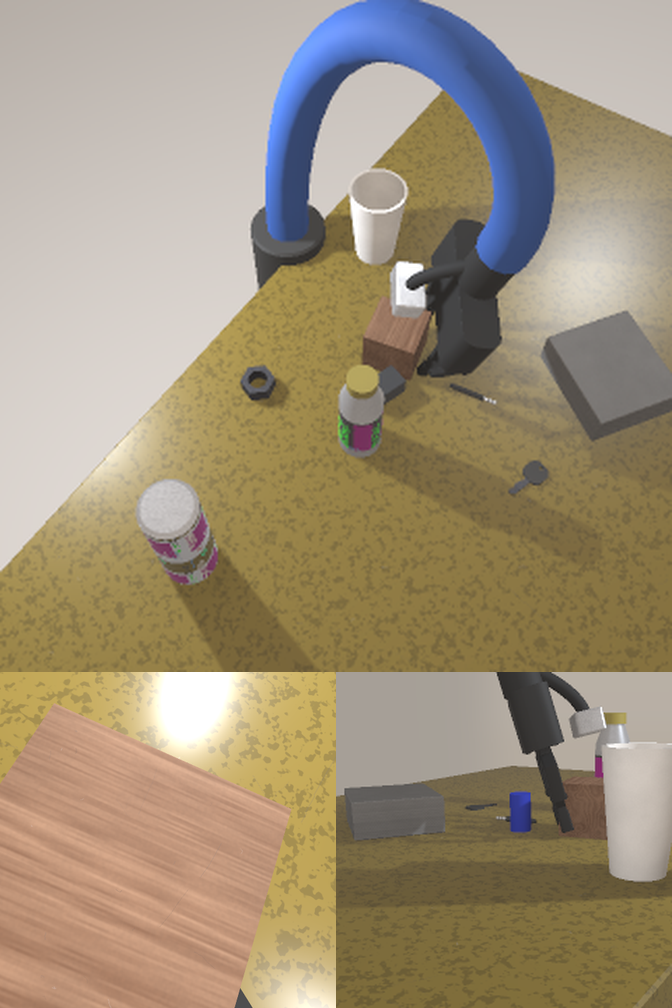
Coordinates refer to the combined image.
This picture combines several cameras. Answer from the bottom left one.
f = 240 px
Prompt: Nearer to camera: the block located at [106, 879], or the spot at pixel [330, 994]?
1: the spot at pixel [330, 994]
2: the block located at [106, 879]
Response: 2

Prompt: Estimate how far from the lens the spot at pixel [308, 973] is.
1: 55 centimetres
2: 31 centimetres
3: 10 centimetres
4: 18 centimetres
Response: 3

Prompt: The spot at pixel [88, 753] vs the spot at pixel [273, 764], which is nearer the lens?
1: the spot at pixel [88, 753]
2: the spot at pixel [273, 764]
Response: 1

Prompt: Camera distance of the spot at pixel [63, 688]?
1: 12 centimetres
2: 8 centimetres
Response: 1

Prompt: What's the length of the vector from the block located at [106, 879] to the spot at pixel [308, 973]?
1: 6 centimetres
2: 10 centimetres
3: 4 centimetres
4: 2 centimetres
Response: 2

